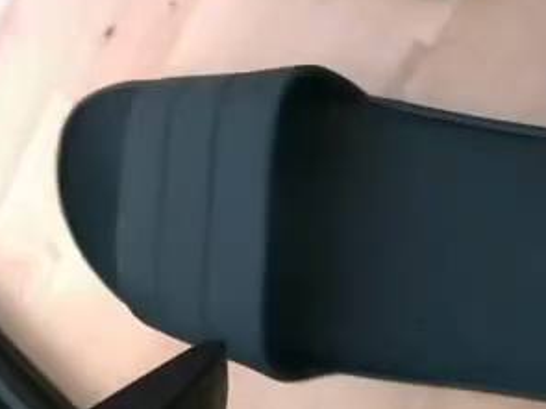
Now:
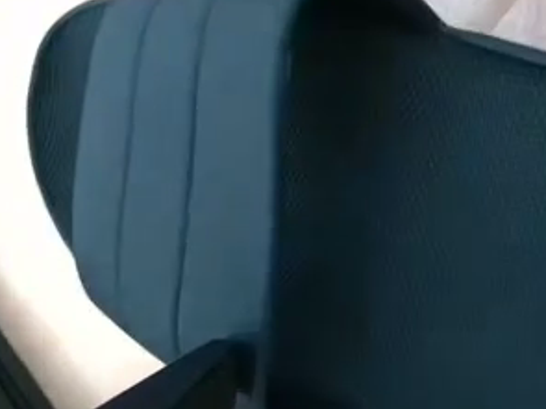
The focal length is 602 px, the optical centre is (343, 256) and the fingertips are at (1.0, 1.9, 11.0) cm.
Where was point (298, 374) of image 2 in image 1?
[291, 334]
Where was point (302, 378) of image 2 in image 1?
[294, 341]
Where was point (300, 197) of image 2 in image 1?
[281, 216]
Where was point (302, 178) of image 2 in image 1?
[282, 204]
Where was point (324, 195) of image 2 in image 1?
[298, 214]
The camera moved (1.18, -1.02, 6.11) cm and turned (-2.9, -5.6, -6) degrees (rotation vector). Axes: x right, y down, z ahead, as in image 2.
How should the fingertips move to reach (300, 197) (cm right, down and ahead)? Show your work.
In image 1: (281, 216)
Lens distortion: small
Without the rotation = (281, 216) rotated by (2.9, 5.6, 6) degrees = (346, 182)
Disparity in x = 346 - 300 = 46 px
Pixels from centre = 346 - 343 = 3 px
Depth = (focal length * move right - pixels from centre * move ahead) / disparity = (602 * 1.18 - 3 * 6.11) / 46 = (710.36 - 18.33) / 46 = 692.03 / 46 = 15.0 cm
Right of the camera = (x - centre x) * depth / focal length = (300 - 343) * 15.0 / 602 = -1.1 cm
Down from the camera = (y - centre y) * depth / focal length = (197 - 256) * 15.0 / 602 = -1.5 cm
Offset = (right, down, depth) - fingertips = (-1.1, -1.5, 15.0) - (1.0, 1.9, 11.0) = (-2.1, -3.4, 4.0) cm
Between the fingers? no
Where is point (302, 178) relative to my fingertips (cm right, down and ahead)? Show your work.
In image 1: (282, 204)
Lens distortion: small
Without the rotation = (282, 204) rotated by (2.9, 5.6, 6) degrees = (348, 170)
Disparity in x = 348 - 302 = 46 px
Pixels from centre = 348 - 343 = 5 px
Depth = (focal length * move right - pixels from centre * move ahead) / disparity = (602 * 1.18 - 5 * 6.11) / 46 = (710.36 - 30.55) / 46 = 679.81 / 46 = 14.8 cm
Right of the camera = (x - centre x) * depth / focal length = (302 - 343) * 14.8 / 602 = -1.0 cm
Down from the camera = (y - centre y) * depth / focal length = (178 - 256) * 14.8 / 602 = -1.9 cm
Offset = (right, down, depth) - fingertips = (-1.0, -1.9, 14.8) - (1.0, 1.9, 11.0) = (-2.0, -3.8, 3.8) cm
Between the fingers? no
